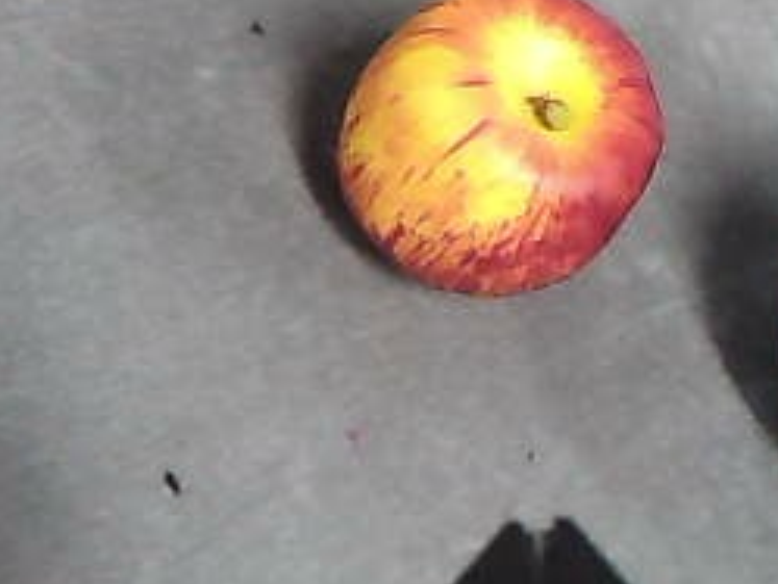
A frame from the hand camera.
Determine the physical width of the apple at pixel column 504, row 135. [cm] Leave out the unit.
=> 7.1
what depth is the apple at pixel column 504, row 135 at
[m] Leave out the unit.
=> 0.316
